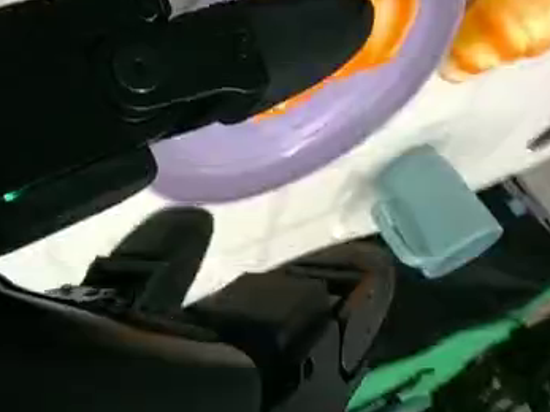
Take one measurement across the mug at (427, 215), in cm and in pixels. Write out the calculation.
Physical size ≈ 11.4 cm
Edges: (386, 165), (465, 262)
Apparent size = sqrt((465 - 386)^2 + (262 - 165)^2) = 125 px
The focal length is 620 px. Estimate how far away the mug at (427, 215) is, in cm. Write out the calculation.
Depth = focal length * physical size / apparent size = 620 * 11.4 / 125 = 56.5 cm
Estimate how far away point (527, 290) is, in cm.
108.7
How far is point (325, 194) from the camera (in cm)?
52.5
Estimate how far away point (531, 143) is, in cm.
69.0
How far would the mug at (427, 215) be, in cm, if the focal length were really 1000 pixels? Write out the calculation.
Depth = focal length * physical size / apparent size = 1000 * 11.4 / 125 = 91.2 cm
